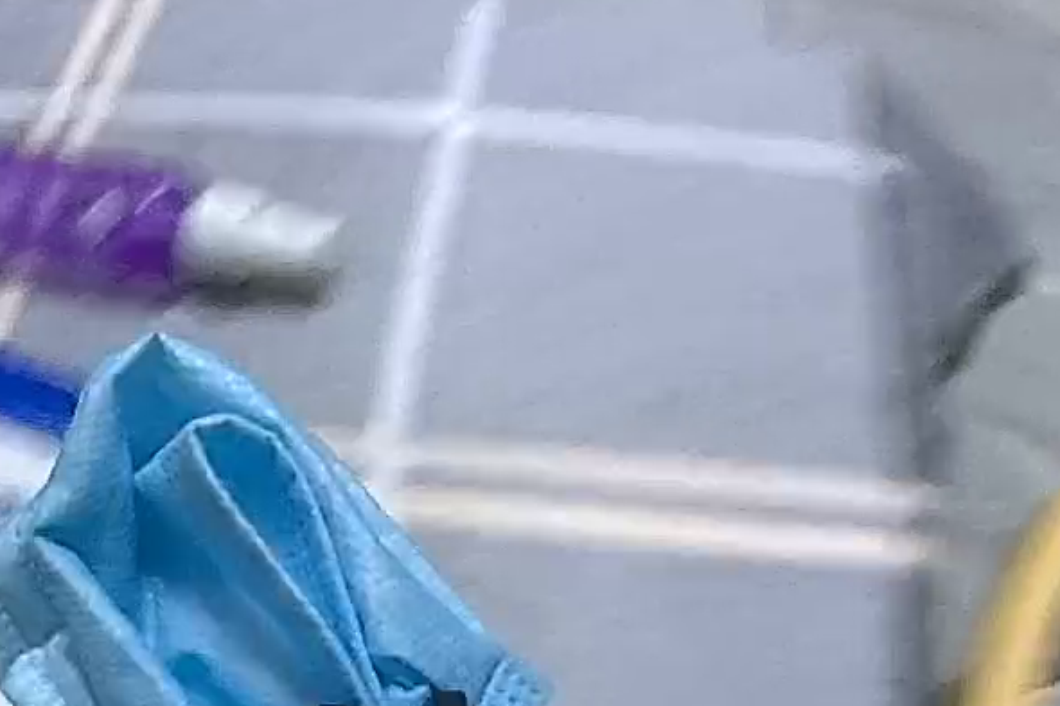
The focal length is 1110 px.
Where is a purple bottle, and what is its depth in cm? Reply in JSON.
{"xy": [119, 225], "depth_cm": 28.5}
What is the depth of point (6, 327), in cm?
29.9
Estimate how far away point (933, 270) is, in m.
0.38
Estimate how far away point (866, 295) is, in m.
0.29
